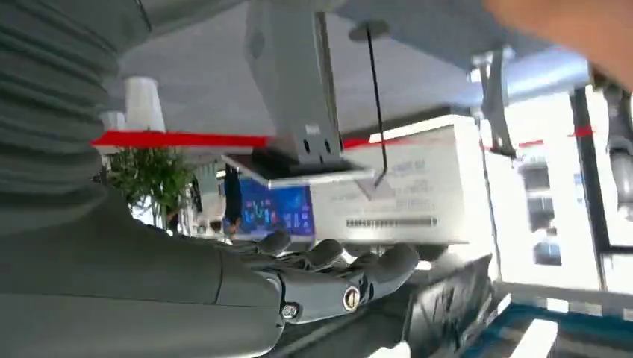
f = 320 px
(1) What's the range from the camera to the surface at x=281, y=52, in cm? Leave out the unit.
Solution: 114.3
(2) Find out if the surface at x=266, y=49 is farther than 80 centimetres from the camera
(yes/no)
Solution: Yes
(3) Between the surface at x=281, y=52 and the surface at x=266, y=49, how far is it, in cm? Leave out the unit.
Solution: 5.5
